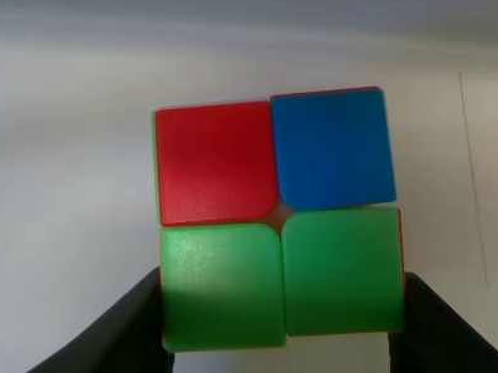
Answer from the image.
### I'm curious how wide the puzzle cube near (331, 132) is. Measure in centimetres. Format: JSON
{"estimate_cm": 2.3}

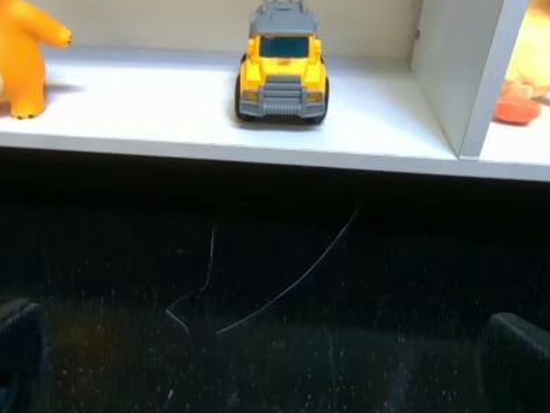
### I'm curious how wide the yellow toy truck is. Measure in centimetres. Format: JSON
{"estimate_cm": 5.2}

